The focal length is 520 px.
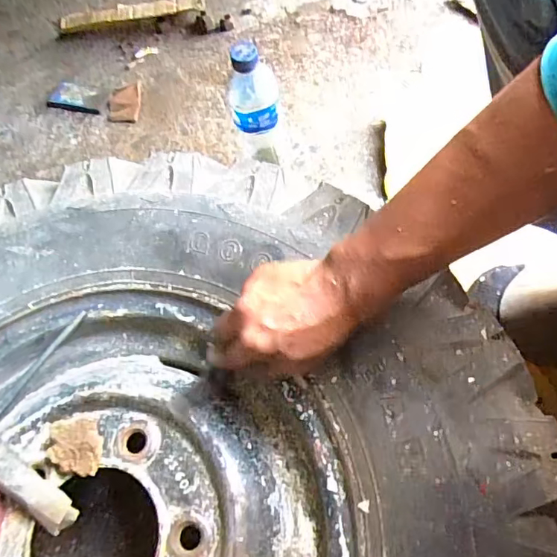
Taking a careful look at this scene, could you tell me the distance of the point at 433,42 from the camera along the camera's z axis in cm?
86.0

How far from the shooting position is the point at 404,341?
426 millimetres

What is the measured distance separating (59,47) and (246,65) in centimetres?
50.9

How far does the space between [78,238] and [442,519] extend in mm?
405

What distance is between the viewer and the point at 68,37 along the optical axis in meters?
0.93

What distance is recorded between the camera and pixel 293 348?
0.39m

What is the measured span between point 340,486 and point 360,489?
0.065 ft

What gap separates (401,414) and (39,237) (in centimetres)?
38.2

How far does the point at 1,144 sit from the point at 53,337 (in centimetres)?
47.6

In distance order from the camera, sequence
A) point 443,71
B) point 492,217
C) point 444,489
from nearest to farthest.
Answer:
1. point 492,217
2. point 444,489
3. point 443,71

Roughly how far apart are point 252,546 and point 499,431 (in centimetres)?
21.2

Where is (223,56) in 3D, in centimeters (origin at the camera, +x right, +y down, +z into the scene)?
(-9.5, -38.5, 90.1)

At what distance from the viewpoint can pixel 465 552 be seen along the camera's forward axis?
1.166 feet

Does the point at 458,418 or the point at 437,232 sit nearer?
the point at 437,232

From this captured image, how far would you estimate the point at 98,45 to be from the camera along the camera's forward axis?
93.6 cm

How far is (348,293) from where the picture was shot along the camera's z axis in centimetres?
38.3

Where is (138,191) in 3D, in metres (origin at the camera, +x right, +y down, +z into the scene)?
(-0.145, -0.089, 0.534)

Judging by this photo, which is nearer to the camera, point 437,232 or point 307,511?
point 437,232

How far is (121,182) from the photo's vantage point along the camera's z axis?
21.80 inches

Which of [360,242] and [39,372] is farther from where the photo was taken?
[39,372]

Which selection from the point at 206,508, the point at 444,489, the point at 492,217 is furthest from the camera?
the point at 206,508

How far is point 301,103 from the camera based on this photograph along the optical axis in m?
0.83

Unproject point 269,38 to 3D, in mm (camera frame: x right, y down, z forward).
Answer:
(-16, -424, 915)
